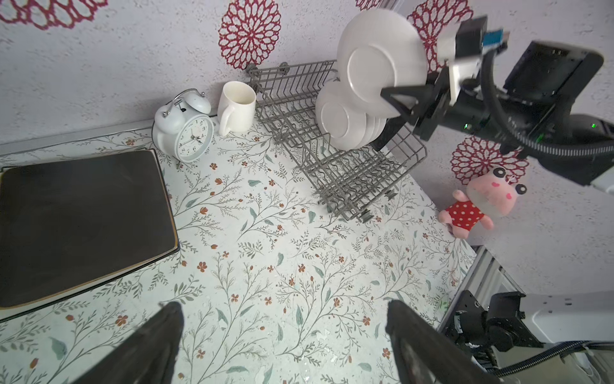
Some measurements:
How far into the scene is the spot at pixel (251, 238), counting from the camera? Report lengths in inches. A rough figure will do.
17 inches from the camera.
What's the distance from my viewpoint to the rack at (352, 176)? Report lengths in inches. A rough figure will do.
I'd estimate 24 inches.
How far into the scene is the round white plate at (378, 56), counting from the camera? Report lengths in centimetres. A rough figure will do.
34 centimetres or so.
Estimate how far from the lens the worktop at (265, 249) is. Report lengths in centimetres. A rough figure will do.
It's roughly 43 centimetres from the lens.
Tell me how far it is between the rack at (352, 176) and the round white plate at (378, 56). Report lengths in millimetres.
Roughly 319 millimetres in a straight line.
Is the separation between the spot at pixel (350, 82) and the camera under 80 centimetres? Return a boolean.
true
